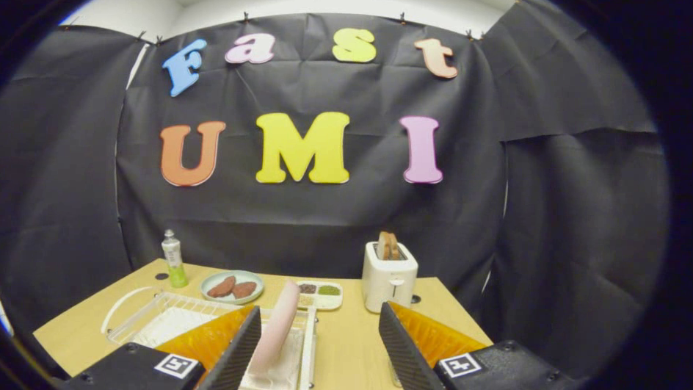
> In terms of depth, which comes first from the camera: the dish rack at pixel (180, 323) or the counter at pixel (346, 386)?
(a) the dish rack
(b) the counter
b
> Is the spot at pixel (357, 223) in excess of 500 millimeters from the lens?
(a) Yes
(b) No
a
> Report the depth value at the spot at pixel (383, 106).
(a) 598 millimeters
(b) 868 millimeters
b
> is the spot at pixel (174, 167) nearer to camera compared to the spot at pixel (443, 297)
(a) Yes
(b) No
b
> What depth does the camera see the spot at pixel (208, 213) at?
(a) 397 millimeters
(b) 194 millimeters
(c) 812 millimeters
c
> The spot at pixel (446, 224) — depth?
(a) 906 millimeters
(b) 199 millimeters
(c) 1934 millimeters
(d) 425 millimeters
a
